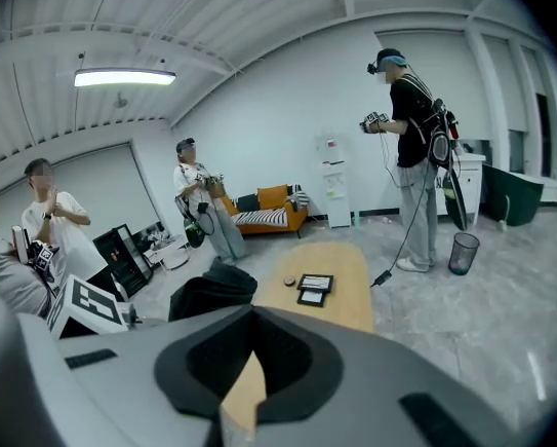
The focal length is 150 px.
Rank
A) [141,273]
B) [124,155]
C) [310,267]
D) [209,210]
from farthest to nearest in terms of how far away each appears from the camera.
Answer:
[124,155], [141,273], [209,210], [310,267]

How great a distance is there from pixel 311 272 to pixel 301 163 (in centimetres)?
177.8

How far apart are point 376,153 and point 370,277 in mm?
1534

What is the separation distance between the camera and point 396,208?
6.250 ft

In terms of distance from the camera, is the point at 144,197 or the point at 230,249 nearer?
the point at 230,249

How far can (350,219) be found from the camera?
6.424 ft

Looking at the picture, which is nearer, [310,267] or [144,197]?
[310,267]

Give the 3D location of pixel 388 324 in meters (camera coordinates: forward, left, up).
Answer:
(0.745, -0.682, -0.587)

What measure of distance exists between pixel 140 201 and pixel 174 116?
185.5 cm

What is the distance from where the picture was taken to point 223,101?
6.918ft

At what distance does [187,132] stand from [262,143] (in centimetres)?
171.1

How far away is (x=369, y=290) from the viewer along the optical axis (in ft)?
1.869

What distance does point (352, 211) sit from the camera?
2153mm

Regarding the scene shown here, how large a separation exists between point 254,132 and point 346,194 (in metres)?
1.597

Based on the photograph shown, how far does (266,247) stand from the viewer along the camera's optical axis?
81.09 inches

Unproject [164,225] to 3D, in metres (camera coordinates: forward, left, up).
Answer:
(2.601, 2.247, -0.015)

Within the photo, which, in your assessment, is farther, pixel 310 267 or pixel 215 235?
pixel 215 235

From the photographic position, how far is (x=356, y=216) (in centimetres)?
192.1

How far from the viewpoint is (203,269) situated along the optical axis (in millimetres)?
1890

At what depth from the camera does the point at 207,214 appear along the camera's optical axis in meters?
1.525

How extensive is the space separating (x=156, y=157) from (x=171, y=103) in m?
1.082

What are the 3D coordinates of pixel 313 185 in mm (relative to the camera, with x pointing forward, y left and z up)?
(2221, -506, 548)

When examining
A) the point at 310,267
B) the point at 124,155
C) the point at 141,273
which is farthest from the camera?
the point at 124,155
